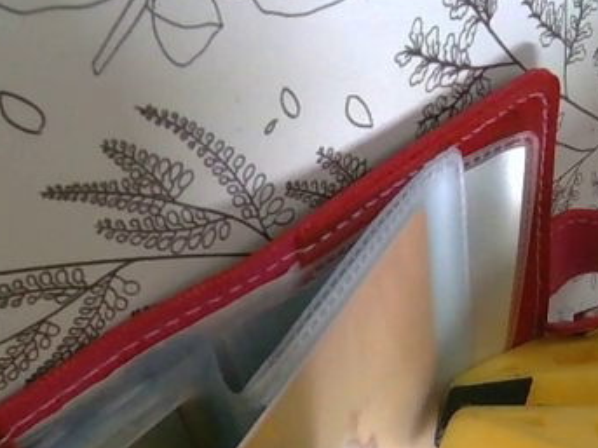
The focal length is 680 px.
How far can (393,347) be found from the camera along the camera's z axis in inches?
4.31

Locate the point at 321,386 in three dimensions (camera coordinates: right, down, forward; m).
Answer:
(0.003, 0.023, 0.094)

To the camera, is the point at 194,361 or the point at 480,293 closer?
the point at 194,361

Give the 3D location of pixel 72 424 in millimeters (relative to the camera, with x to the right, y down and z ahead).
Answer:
(-28, 25, 81)

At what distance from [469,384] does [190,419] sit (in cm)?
6.4

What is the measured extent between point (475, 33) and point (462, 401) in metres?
0.07

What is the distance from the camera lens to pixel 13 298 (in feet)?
0.24

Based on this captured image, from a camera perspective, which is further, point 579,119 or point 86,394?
point 579,119

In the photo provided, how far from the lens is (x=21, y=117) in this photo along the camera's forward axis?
0.218 ft

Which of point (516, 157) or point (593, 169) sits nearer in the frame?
point (516, 157)

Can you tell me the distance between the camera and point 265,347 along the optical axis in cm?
9.8

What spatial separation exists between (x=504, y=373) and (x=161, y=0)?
0.325 ft

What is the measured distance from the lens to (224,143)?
0.08 meters

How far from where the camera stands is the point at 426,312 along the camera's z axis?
0.381 feet

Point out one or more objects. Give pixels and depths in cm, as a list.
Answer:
- credit card (373, 326): 10.3 cm

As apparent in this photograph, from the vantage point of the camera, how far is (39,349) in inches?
3.01

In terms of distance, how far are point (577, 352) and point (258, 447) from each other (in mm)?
85

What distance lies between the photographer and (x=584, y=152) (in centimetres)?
14.7
